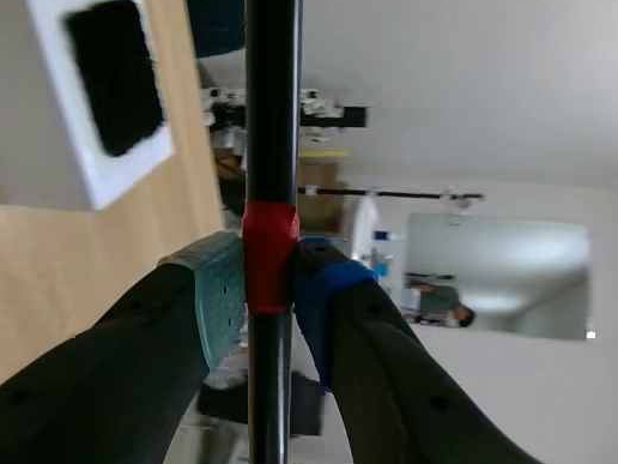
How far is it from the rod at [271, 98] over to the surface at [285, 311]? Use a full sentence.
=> The surface at [285, 311] lies at a distance from the rod at [271, 98] of about 5.5cm.
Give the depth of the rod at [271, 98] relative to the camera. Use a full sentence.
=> In camera coordinates, the rod at [271, 98] has a depth of 11.0cm.
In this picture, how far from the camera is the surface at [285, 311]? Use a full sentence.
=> From the lens, the surface at [285, 311] is about 12.7cm away.
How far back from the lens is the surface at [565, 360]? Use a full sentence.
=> The depth of the surface at [565, 360] is 248.1cm.
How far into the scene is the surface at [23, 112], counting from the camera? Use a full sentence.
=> Seen from the camera, the surface at [23, 112] lies at a depth of 30.4cm.
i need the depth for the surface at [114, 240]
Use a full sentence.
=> Along the camera's viewing axis, the surface at [114, 240] is 47.6cm out.
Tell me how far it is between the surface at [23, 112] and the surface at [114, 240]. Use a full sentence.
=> As the crow flies, the surface at [23, 112] to the surface at [114, 240] is 19.3cm.
